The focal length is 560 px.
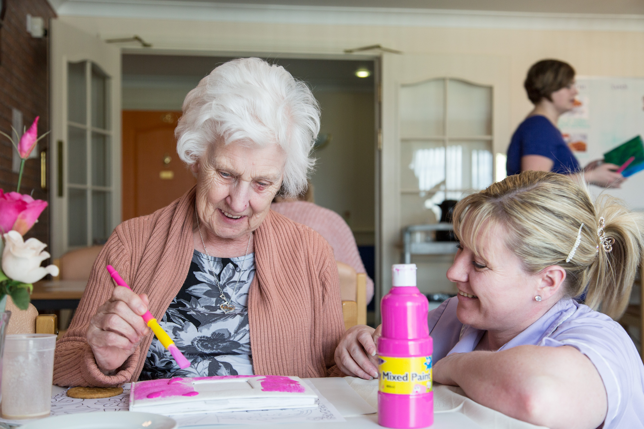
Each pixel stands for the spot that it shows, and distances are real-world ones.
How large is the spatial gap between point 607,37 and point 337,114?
311 cm

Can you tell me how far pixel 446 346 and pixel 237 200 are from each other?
0.56 meters

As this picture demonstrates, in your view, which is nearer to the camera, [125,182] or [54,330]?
[54,330]

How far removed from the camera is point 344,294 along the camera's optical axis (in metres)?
2.06

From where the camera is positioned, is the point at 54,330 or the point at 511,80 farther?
the point at 511,80

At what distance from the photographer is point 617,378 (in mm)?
788

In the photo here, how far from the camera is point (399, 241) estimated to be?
4.54 meters

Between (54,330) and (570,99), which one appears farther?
(570,99)

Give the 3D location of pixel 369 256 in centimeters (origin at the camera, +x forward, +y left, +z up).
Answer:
(672, -58, -51)

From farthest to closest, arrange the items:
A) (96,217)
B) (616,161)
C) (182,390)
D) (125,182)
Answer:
(125,182) → (96,217) → (616,161) → (182,390)

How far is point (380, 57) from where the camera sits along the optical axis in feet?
14.6

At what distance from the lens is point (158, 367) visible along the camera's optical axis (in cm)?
124

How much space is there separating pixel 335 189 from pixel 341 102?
1075 millimetres

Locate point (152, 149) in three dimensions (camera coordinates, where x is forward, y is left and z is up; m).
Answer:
(6.73, 2.05, 0.79)

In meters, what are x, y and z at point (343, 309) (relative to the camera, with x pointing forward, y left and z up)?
(1.48, -0.06, -0.25)

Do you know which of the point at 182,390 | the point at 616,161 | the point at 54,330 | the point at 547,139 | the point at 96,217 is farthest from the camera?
the point at 96,217

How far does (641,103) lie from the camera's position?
4594mm

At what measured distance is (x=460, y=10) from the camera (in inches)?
178

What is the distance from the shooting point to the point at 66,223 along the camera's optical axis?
3775 mm

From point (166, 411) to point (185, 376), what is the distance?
464 mm

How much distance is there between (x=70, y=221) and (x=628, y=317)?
144 inches

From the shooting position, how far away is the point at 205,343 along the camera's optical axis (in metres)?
1.26

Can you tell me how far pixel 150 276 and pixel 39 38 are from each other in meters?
3.46
